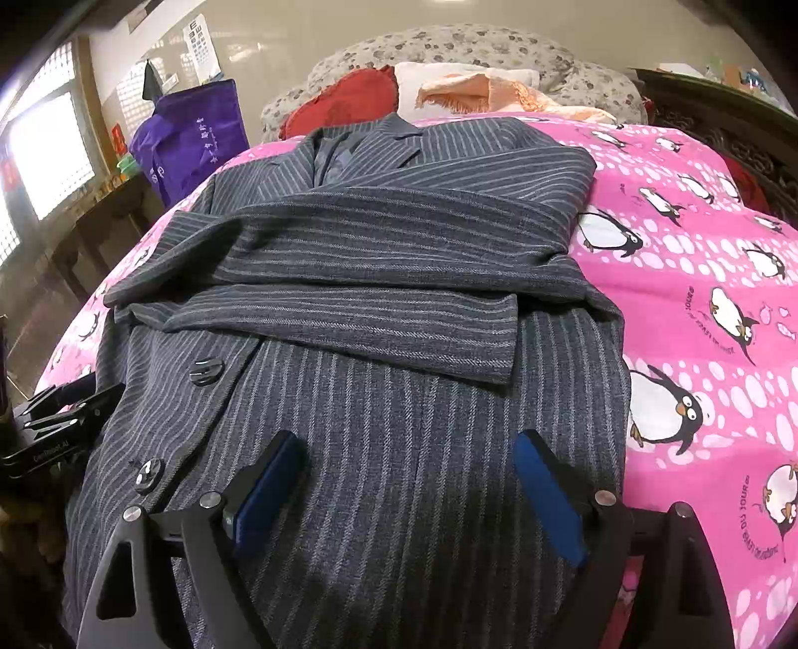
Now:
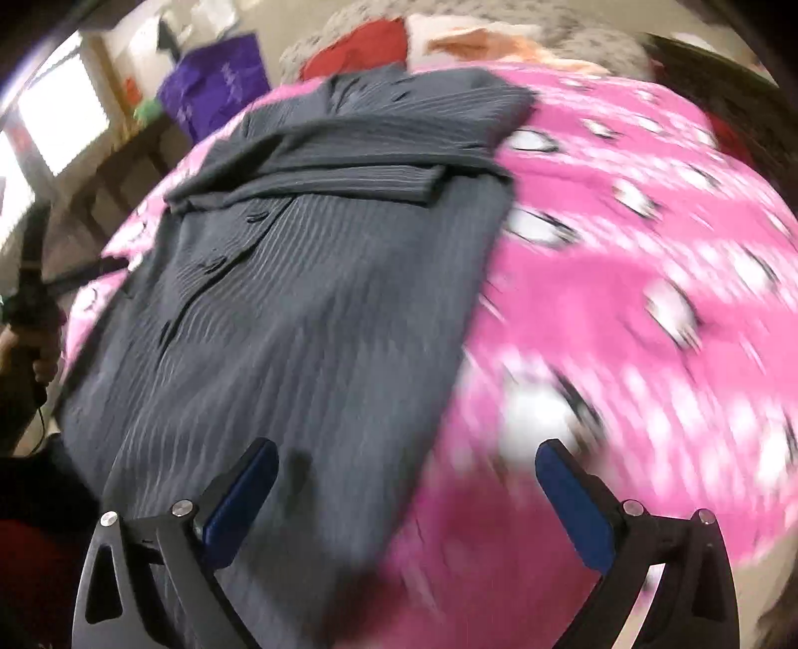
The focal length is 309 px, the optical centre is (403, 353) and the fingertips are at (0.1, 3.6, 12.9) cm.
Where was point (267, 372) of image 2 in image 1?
out of view
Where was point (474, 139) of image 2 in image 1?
[549, 239]
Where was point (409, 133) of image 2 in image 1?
[441, 225]
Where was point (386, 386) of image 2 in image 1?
out of view
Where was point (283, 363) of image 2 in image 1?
out of view
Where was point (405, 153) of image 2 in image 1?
[446, 267]
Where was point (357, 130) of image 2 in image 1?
[356, 216]
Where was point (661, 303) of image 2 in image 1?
[774, 487]
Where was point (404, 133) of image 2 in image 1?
[433, 224]
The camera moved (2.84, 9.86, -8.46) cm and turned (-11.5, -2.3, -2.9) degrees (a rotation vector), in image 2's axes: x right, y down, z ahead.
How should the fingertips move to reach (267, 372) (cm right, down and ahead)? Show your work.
Match in image 1: out of view, so can't triangulate
Depth by eye ~ 13.7 cm
Right of the camera ~ -6.5 cm
Down from the camera ~ 0.9 cm
Offset = (right, down, depth) - fingertips = (-6.5, 0.9, 13.7) - (0.1, 3.6, 12.9) = (-6.6, -2.7, 0.8) cm
Between the fingers? no
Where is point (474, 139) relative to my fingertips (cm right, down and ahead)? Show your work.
Match in image 1: (549, 239)
Lens distortion: large, but it mostly cancels out here
With the camera's turn undone = (549, 239) rotated by (11.5, 2.3, 2.9) degrees = (588, 167)
Shift in x = 588 - 474 = 114 px
Pixels from centre = 588 - 403 = 185 px
Depth = (focal length * move right - pixels from centre * move ahead) / shift = (309 * 2.84 - 185 * (-8.46)) / 114 = (877.56 - (-1565.1)) / 114 = 2442.66 / 114 = 21.4 cm
Right of the camera ~ 6.1 cm
Down from the camera ~ -18.4 cm
Offset = (right, down, depth) - fingertips = (6.1, -18.4, 21.4) - (0.1, 3.6, 12.9) = (6.0, -22.0, 8.5) cm
Between the fingers? no
